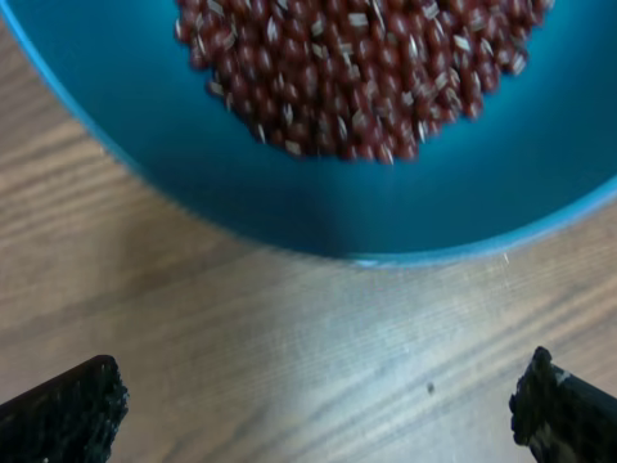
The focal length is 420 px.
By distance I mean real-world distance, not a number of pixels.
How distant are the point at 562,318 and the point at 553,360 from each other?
0.086ft

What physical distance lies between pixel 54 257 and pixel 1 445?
0.151 meters

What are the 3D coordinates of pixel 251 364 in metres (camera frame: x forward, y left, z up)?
(0.215, 0.029, -0.068)

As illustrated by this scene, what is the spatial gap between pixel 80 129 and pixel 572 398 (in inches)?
7.71

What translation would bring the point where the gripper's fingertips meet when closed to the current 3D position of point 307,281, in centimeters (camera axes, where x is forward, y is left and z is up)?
(10.9, 0.4, 1.0)

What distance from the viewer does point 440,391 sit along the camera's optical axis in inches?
8.86

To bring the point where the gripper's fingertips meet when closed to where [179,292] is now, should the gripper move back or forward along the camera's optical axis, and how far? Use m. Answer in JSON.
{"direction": "forward", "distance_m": 0.108}

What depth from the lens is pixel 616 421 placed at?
0.065 meters

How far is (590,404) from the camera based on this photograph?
72mm

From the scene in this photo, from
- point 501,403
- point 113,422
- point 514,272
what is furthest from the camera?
point 501,403

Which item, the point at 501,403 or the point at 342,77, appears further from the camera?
the point at 501,403

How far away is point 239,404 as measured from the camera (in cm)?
22.2

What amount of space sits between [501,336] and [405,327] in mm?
53

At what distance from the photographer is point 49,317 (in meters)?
0.205

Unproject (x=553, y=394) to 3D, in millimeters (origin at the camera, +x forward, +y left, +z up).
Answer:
(83, -50, -33)

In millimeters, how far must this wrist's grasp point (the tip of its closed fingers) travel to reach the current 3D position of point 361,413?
149

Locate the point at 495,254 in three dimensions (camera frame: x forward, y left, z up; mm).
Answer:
(204, -93, -11)

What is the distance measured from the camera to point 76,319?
205 millimetres

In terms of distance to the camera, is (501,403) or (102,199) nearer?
(102,199)

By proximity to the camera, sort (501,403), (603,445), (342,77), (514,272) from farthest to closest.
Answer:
(501,403) → (514,272) → (342,77) → (603,445)

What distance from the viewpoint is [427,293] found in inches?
8.19

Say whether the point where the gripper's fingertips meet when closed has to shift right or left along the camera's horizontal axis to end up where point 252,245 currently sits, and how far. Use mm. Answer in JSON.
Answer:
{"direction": "left", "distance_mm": 30}

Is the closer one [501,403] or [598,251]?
[598,251]

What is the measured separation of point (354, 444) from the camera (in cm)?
23.2

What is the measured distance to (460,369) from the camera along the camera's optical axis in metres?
0.221

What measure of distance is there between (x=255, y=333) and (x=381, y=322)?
6.4 cm

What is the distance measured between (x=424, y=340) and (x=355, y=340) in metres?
0.037
